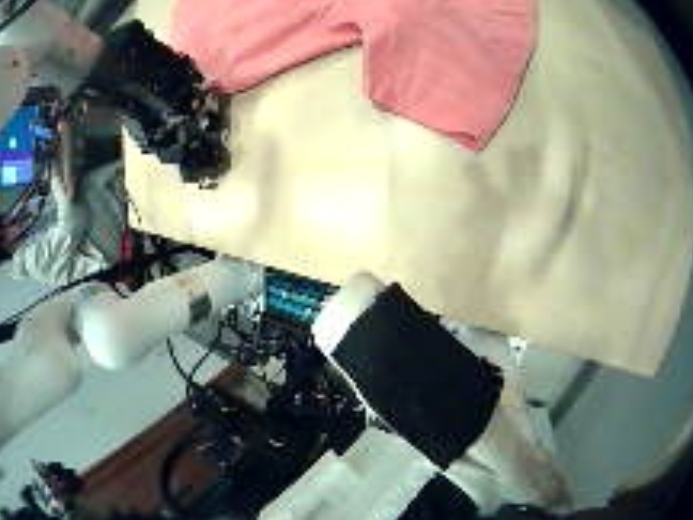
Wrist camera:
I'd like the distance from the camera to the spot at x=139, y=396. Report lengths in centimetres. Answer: 104.7 centimetres
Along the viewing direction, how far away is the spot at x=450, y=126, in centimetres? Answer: 24.2 centimetres
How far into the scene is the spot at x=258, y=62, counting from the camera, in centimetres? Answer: 26.7 centimetres
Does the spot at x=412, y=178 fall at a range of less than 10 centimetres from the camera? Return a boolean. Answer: false
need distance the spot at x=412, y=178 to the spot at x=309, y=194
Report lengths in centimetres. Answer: 13.8 centimetres
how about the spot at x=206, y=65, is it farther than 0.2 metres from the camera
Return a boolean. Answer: true
